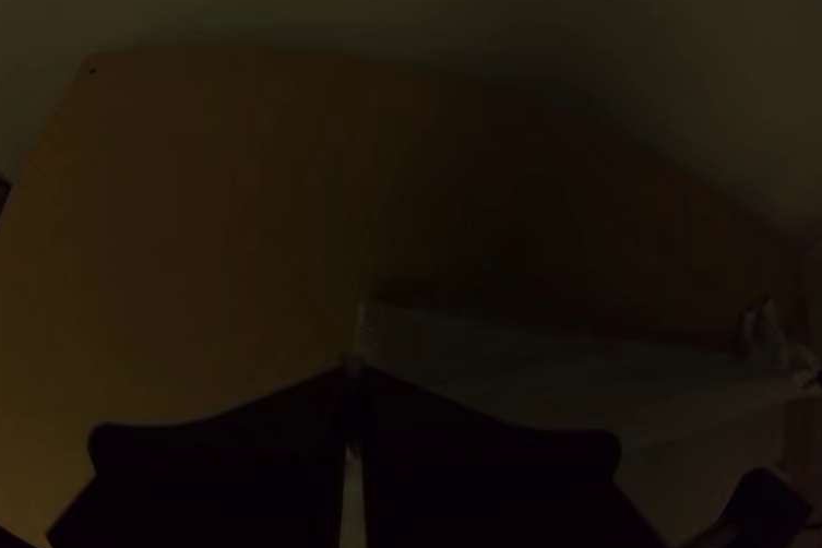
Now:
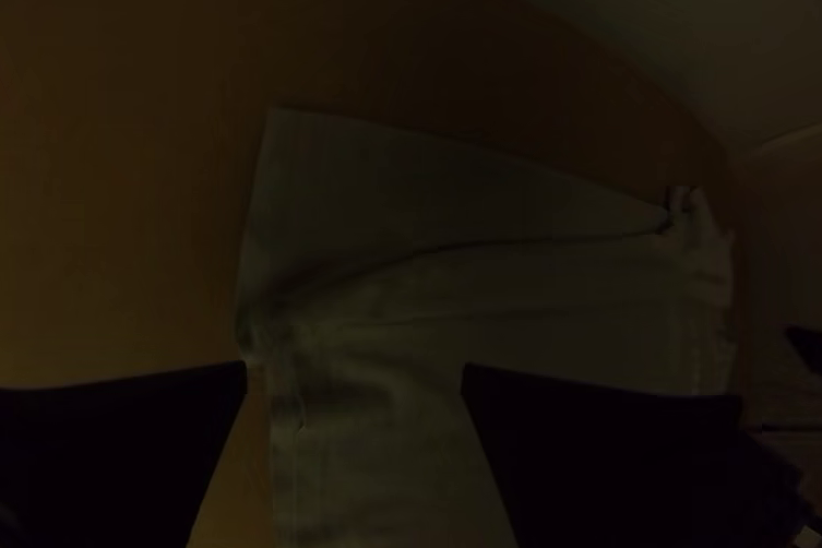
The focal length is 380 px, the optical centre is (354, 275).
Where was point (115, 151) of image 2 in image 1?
[189, 336]
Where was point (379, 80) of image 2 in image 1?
[477, 268]
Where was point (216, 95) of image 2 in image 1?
[301, 285]
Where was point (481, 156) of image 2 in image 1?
[573, 353]
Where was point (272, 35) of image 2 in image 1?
[363, 206]
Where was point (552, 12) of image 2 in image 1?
[646, 141]
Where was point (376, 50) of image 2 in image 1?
[474, 227]
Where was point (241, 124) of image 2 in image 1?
[327, 326]
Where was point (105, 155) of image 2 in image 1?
[179, 338]
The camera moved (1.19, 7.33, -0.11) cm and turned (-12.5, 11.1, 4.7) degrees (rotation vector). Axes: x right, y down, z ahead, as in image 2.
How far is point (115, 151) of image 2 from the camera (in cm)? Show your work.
In image 1: (189, 336)
Lens distortion: too large to triangulate
Depth by eye ≈ 17.6 cm
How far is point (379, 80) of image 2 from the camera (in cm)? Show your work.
In image 1: (477, 268)
Lens distortion: too large to triangulate
Depth by eye ≈ 23.1 cm
